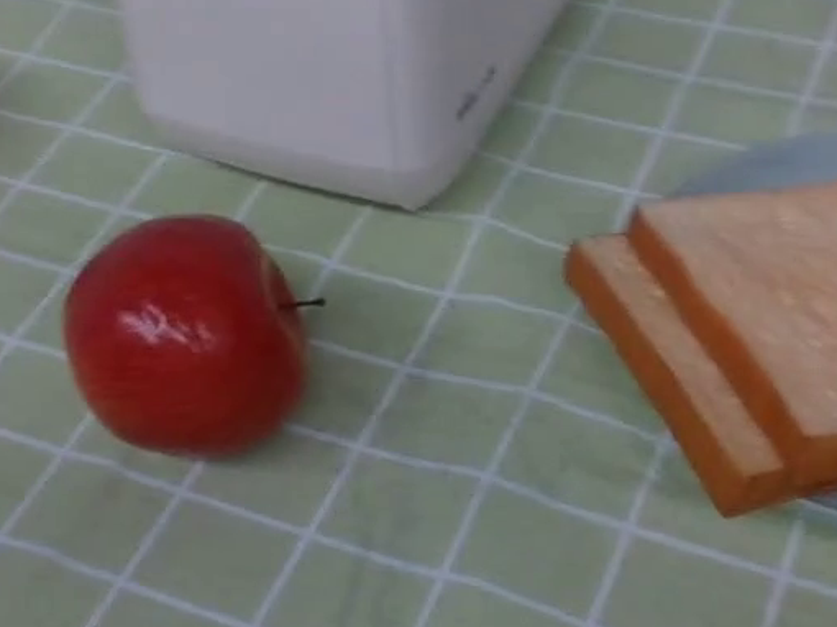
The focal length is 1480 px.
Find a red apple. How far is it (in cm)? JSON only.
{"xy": [181, 317], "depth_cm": 46.3}
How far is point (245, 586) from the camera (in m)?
0.475
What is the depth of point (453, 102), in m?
0.543
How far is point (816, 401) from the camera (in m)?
0.438
